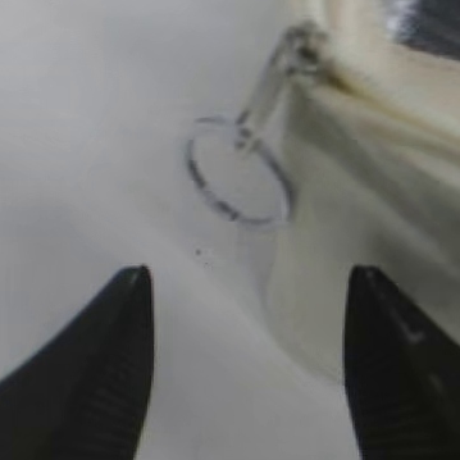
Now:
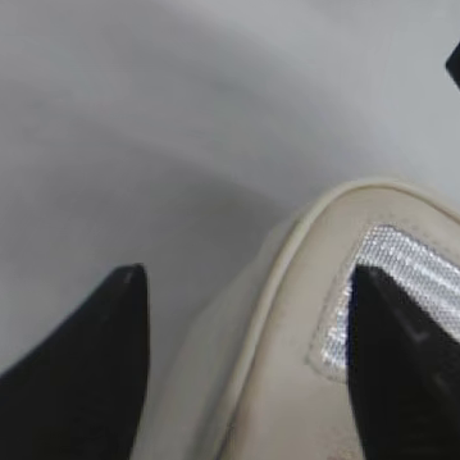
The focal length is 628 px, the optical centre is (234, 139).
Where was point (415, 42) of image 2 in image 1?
out of view
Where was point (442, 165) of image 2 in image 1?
out of view
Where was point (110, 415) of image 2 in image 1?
on the gripper
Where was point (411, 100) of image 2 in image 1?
out of view
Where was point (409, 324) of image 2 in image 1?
on the gripper
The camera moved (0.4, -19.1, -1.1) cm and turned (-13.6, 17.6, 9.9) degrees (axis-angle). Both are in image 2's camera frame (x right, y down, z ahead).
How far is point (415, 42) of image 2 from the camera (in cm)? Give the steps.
Same point in image 1: out of view, so can't triangulate
Estimated depth ≈ 38.2 cm
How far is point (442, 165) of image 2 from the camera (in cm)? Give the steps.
Same point in image 1: out of view, so can't triangulate
Estimated depth ≈ 34.9 cm
